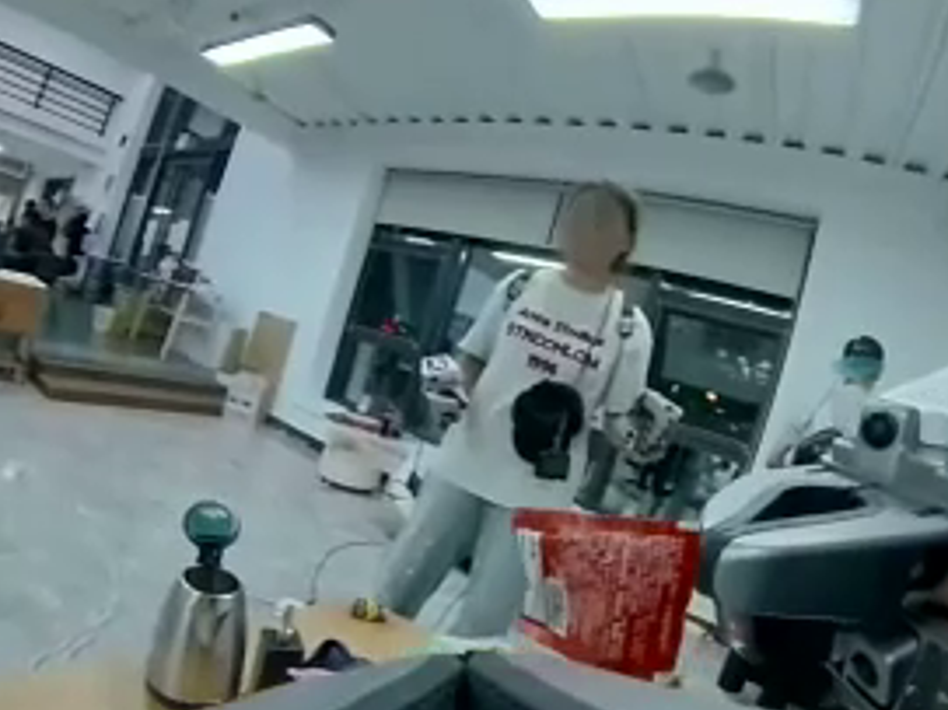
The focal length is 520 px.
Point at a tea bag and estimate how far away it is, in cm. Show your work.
Pixel: (603, 585)
Endpoints: (528, 584), (688, 604)
Size in pixels = sqrt((688 - 528)^2 + (604 - 584)^2) = 161 px
True size: about 5.5 cm
Distance from the camera = focal length * true size / size in pixels = 520 * 5.5 / 161 = 17.8 cm
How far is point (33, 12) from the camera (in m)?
2.726
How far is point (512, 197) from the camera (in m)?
3.878
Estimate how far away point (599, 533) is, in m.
0.167
